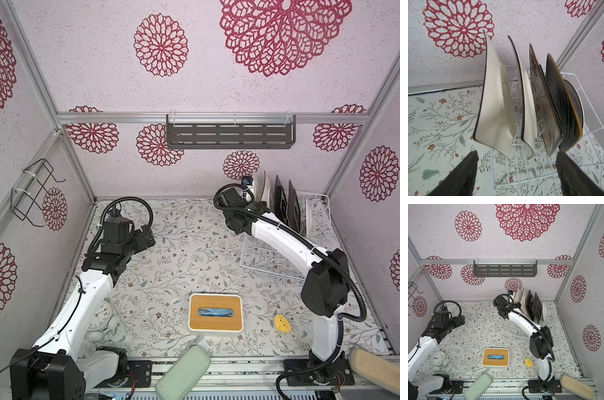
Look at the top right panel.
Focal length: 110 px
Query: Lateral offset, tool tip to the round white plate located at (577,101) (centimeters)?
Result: right: 15.7
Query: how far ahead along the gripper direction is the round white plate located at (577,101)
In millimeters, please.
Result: 182
